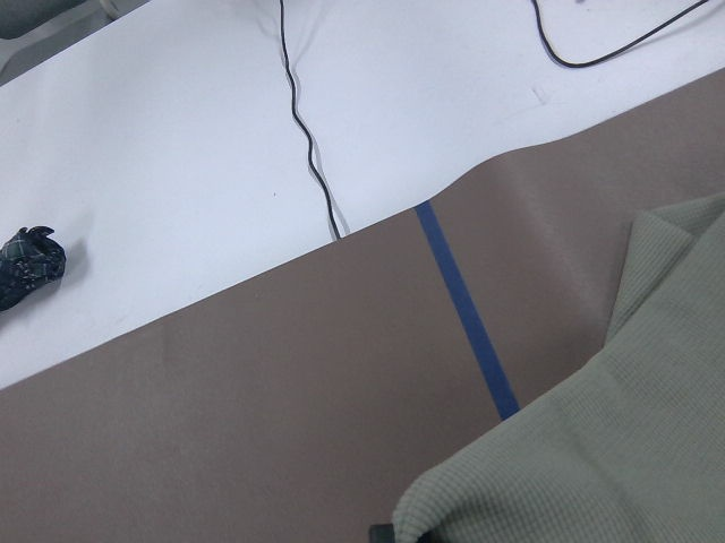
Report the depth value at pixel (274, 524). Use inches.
10.7 inches
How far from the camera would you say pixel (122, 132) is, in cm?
58.8 centimetres
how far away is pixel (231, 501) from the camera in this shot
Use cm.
28.5 centimetres
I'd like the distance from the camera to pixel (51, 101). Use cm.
67.7 centimetres
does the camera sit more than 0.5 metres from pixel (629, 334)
no
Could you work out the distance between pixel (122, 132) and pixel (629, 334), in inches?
21.7 inches
